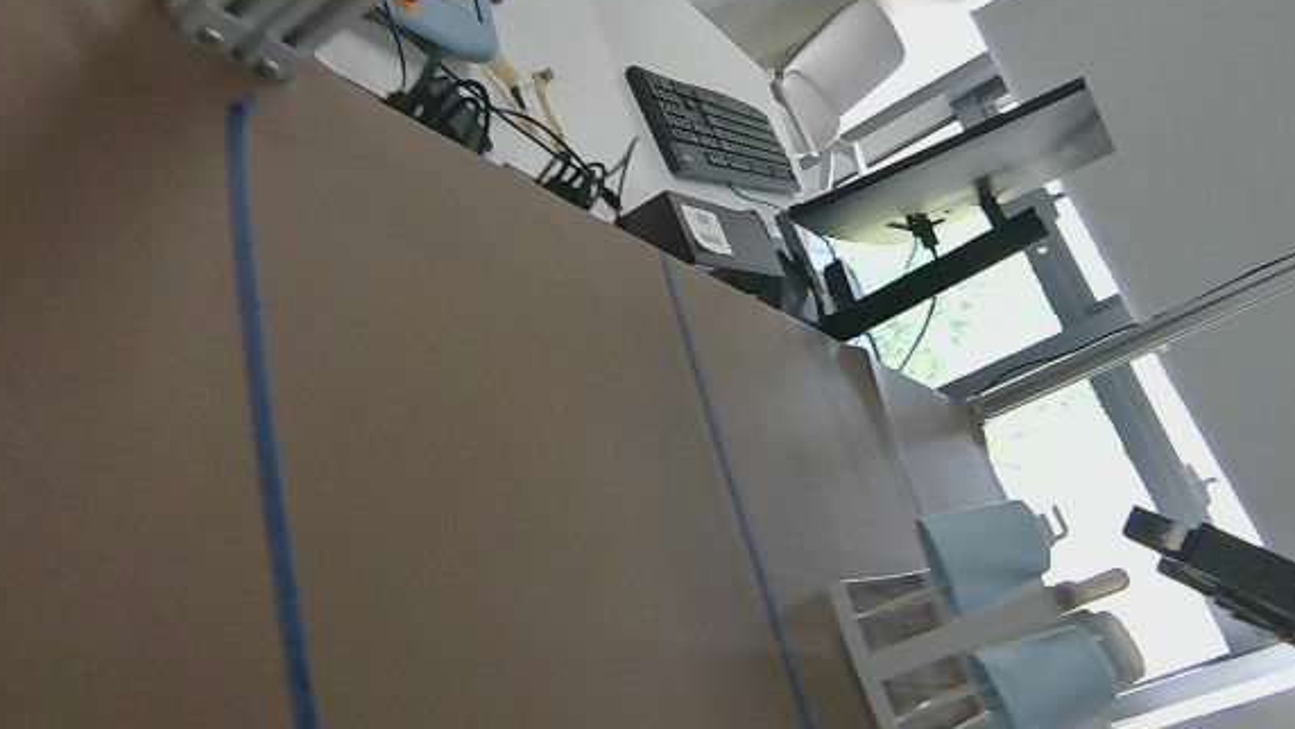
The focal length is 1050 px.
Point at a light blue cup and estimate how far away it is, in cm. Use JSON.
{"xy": [983, 549], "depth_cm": 77.9}
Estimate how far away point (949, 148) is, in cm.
102.7
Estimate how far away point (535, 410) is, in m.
0.608
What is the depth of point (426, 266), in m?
0.583
